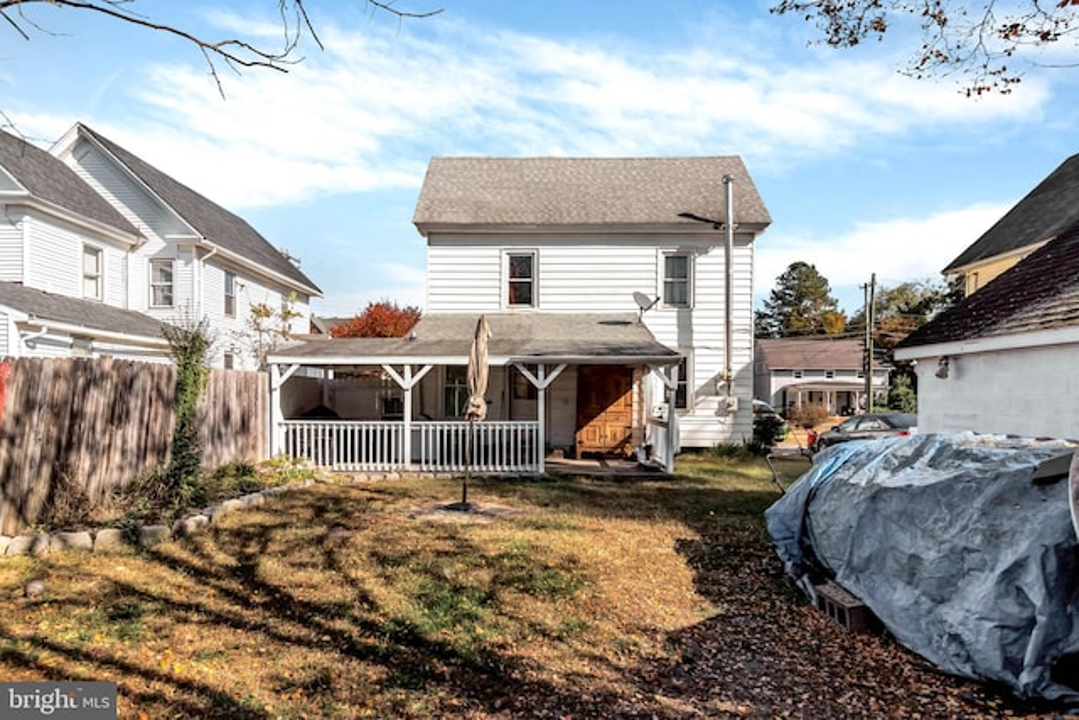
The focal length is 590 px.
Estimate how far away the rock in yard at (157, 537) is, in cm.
682.8
